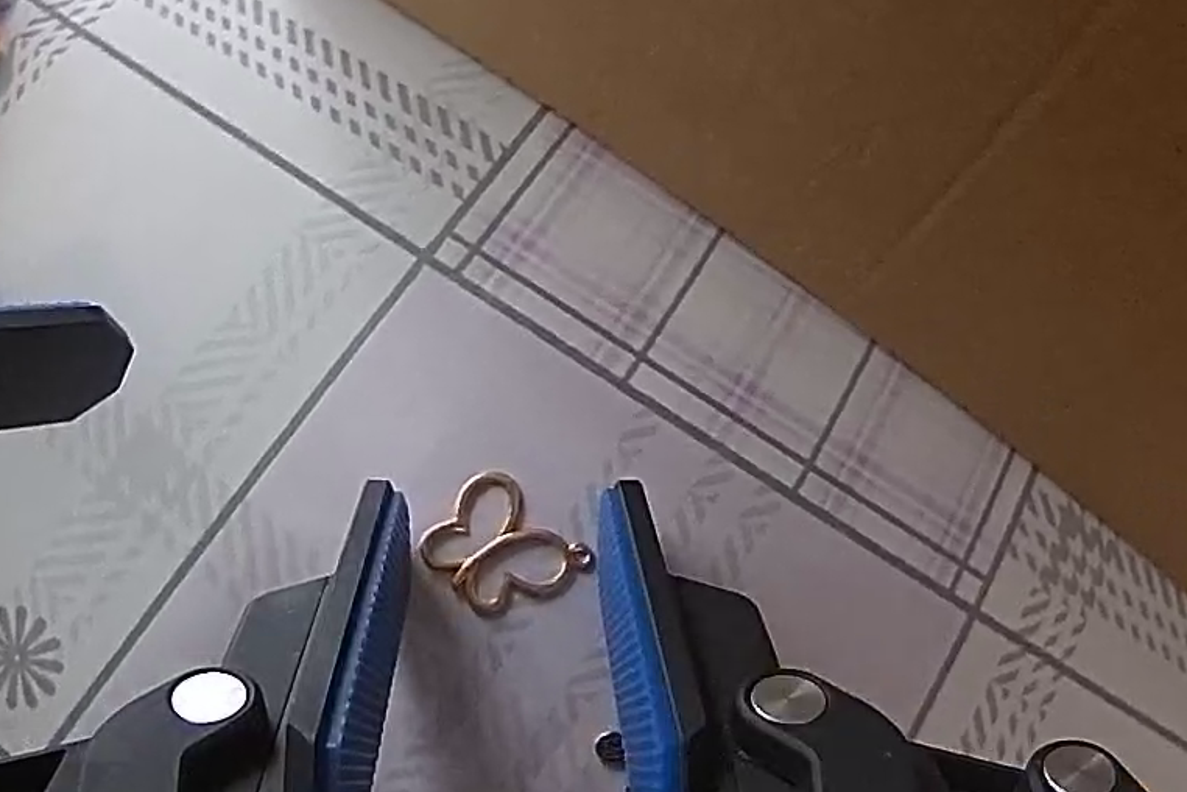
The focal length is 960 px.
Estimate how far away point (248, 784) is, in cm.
7.2
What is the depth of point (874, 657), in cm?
13.3
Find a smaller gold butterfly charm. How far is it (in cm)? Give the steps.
Pixel: (511, 533)
Endpoints: (453, 507), (548, 597)
Apparent size = sqrt((548 - 453)^2 + (597 - 507)^2) = 131 px
Real size ≈ 1.9 cm
Distance = focal length * real size / apparent size = 960 * 1.9 / 131 = 13.9 cm
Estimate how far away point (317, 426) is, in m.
0.14
